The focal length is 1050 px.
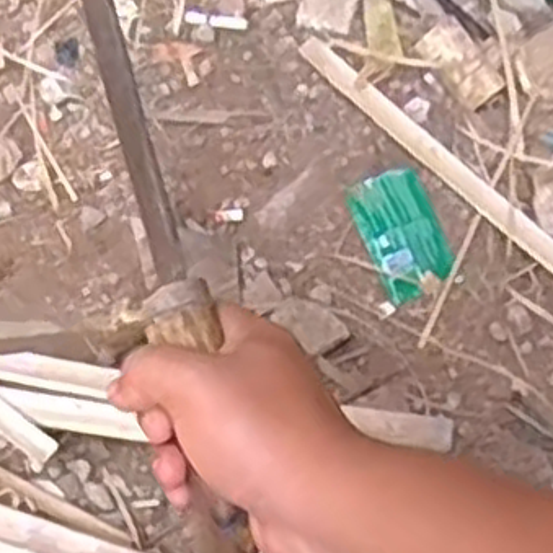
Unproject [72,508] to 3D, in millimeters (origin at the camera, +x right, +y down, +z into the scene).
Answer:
(-135, 153, 684)

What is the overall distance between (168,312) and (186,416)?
0.186ft

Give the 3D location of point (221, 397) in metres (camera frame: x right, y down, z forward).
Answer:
(-0.021, 0.046, 0.398)

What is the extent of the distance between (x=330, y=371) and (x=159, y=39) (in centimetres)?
32.1

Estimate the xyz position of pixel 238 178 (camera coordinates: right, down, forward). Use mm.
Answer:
(-29, -75, 818)

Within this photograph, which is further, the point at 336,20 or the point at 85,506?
the point at 336,20

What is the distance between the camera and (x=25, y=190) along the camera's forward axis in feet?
2.679

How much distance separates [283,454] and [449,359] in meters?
0.409

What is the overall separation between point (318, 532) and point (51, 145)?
53.1cm

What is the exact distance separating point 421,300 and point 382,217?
71 millimetres

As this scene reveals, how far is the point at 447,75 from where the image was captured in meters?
0.848

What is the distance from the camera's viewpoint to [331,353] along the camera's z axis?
0.762 m

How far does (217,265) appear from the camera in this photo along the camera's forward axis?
0.782m

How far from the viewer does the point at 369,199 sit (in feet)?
2.679

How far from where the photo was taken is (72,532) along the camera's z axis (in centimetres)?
66.8

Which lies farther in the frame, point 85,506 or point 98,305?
point 98,305

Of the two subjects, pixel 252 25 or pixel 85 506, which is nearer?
pixel 85 506

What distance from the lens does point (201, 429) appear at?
0.404 m

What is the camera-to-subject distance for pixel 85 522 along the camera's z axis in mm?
675

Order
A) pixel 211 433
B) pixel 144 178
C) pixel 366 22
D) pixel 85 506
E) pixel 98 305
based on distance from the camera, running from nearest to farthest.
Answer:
pixel 211 433 < pixel 144 178 < pixel 85 506 < pixel 98 305 < pixel 366 22

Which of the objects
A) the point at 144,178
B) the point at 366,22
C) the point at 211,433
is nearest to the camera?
the point at 211,433

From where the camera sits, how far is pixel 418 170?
2.714 ft

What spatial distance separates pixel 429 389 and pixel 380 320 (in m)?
0.062
